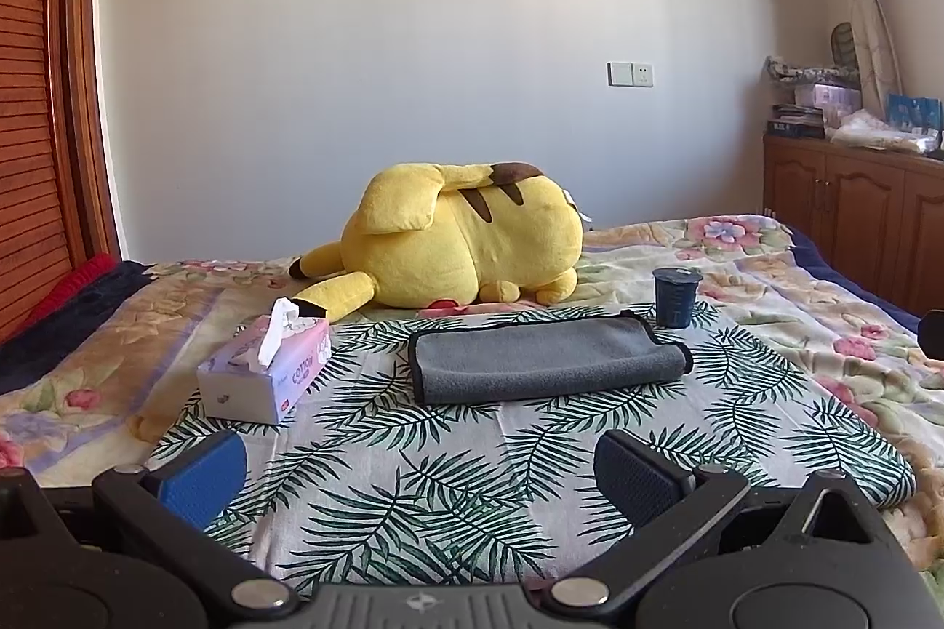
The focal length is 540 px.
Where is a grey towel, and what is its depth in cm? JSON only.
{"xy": [543, 359], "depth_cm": 55.2}
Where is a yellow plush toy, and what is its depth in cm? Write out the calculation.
Position in the image: (463, 250)
Edge pixels: (340, 236), (582, 235)
Size in the image = √((582 - 340)² + (236 - 235)²) = 242 px
Real size ≈ 36.7 cm
Distance = focal length × real size / size in the image = 540 × 36.7 / 242 = 81.9 cm
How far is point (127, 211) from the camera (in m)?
1.753
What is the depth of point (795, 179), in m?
1.516
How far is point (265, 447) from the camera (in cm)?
44.3
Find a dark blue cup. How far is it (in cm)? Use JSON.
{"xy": [676, 297], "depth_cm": 61.5}
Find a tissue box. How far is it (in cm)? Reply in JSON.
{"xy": [270, 376], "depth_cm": 46.3}
